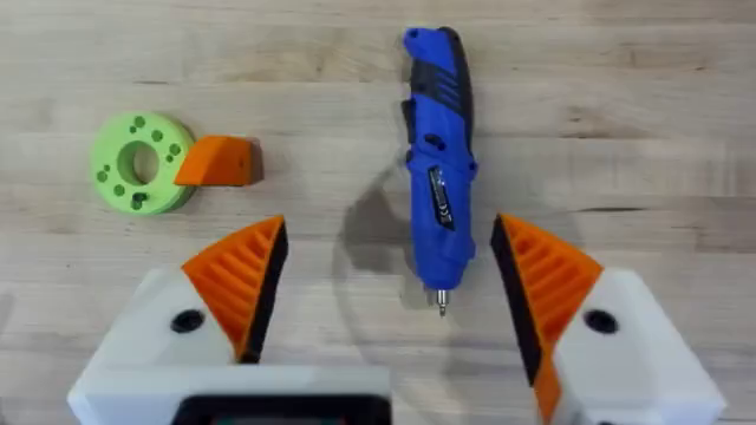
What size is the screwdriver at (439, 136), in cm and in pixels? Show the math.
Real size ~ 19.9 cm
Opposite edges: (433, 28), (449, 290)
Apparent size = sqrt((449 - 433)**2 + (290 - 28)**2) = 262 px
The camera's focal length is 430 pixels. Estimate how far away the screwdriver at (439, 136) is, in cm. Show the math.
Distance from the camera = focal length * real size / apparent size = 430 * 19.9 / 262 = 32.7 cm
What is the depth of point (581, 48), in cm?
35.2
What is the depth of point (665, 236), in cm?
35.4
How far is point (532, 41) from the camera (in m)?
0.355
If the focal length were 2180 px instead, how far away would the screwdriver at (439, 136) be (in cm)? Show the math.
Distance from the camera = focal length * real size / apparent size = 2180 * 19.9 / 262 = 165.6 cm
